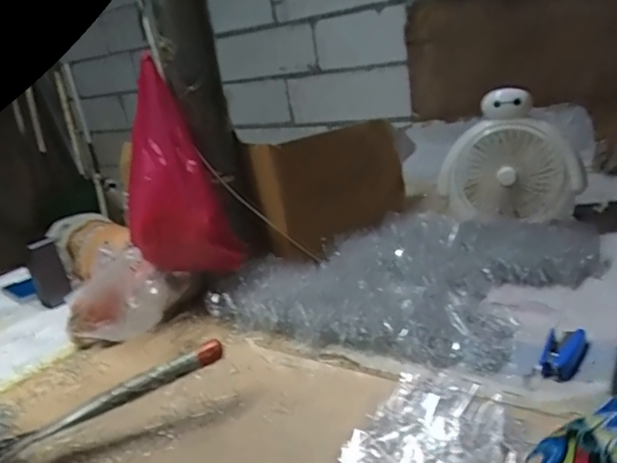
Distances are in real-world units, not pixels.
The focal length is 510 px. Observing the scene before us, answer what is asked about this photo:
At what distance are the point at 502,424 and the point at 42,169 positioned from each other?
97.60 inches

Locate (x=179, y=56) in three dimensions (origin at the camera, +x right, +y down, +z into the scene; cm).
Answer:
(-18.7, -25.3, 73.9)

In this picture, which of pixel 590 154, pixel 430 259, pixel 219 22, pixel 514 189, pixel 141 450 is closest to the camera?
pixel 141 450

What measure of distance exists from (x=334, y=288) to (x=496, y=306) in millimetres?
236

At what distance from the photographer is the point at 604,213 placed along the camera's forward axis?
3.039 ft

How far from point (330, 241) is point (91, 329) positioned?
41.6 centimetres

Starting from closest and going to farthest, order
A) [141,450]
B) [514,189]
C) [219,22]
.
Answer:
[141,450] < [514,189] < [219,22]

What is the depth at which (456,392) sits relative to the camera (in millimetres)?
568

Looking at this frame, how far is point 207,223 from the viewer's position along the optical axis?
73.9 centimetres

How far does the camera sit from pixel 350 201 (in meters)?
0.942

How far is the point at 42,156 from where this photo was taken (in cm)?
245.2

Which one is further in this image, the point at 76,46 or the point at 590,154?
the point at 76,46

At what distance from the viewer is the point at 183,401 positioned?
0.626 meters

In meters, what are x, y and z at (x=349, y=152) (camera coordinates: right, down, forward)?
(0.072, -0.139, 0.905)

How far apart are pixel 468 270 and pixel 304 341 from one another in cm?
29.3

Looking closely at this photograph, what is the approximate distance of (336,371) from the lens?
2.133ft

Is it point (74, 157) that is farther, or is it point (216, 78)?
point (74, 157)

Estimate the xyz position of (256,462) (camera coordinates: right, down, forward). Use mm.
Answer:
(-53, 236, 522)

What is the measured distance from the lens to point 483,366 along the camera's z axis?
2.031 feet

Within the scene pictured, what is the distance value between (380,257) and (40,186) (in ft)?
7.129

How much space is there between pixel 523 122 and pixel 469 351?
477 millimetres

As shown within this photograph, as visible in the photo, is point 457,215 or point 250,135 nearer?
point 457,215

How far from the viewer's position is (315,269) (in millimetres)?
807
